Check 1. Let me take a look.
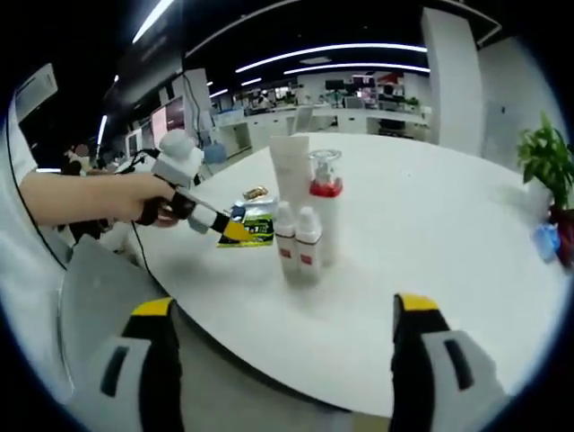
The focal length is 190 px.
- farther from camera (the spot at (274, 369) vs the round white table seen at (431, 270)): round white table seen at (431, 270)
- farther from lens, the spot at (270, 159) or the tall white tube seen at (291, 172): spot at (270, 159)
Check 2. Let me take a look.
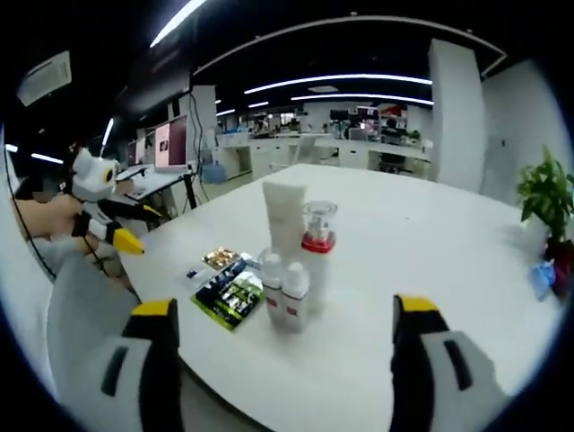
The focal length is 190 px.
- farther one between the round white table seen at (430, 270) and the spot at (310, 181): spot at (310, 181)
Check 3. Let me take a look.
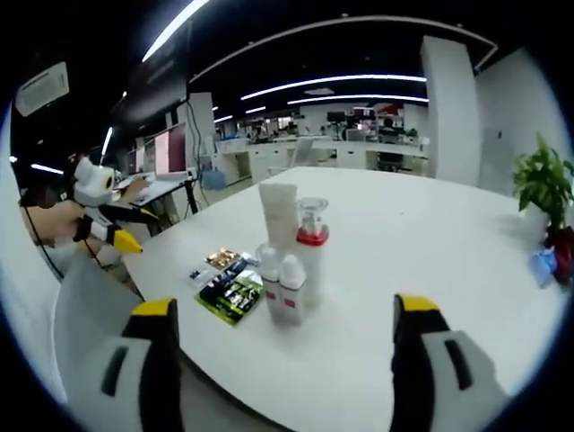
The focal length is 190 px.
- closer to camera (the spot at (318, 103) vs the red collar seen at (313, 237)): red collar seen at (313, 237)
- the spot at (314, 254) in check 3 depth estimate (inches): 9.1
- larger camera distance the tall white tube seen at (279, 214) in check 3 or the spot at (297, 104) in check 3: spot at (297, 104) in check 3
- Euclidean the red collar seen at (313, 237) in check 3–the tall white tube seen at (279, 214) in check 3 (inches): 2.2
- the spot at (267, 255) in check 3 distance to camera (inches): 8.8
